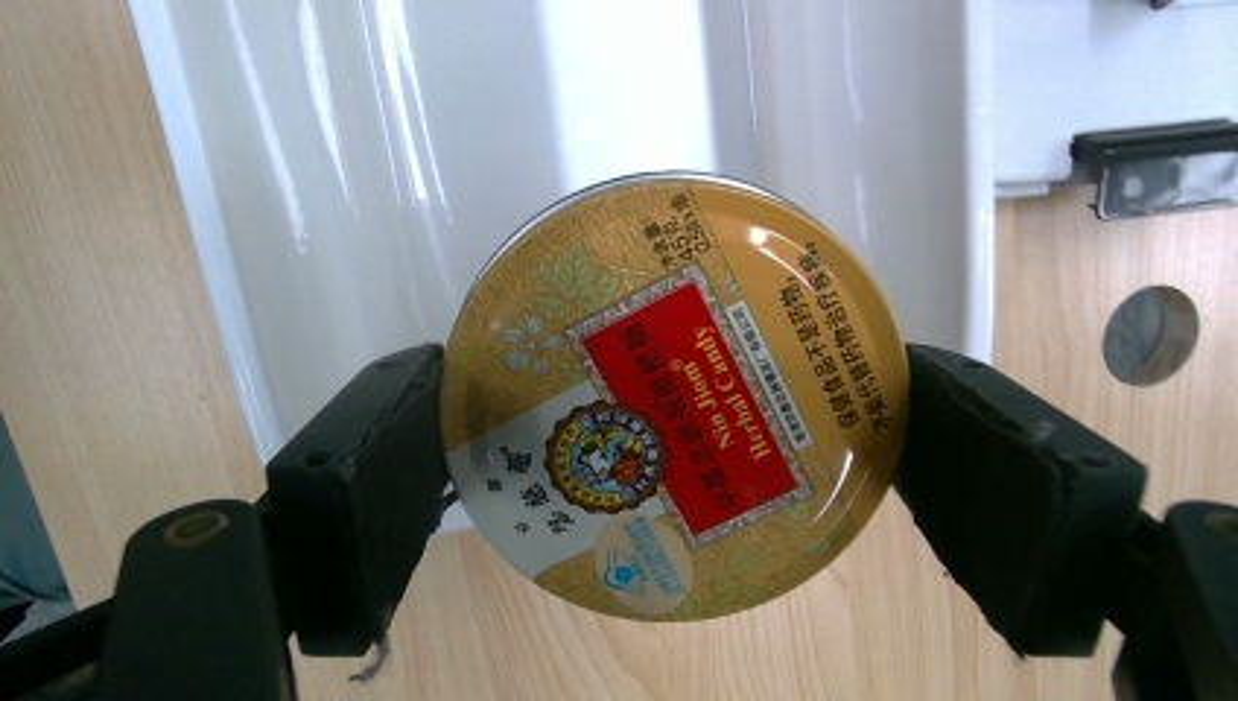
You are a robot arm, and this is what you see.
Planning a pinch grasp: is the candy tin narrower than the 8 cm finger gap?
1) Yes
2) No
1
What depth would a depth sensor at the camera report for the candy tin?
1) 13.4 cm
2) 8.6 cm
2
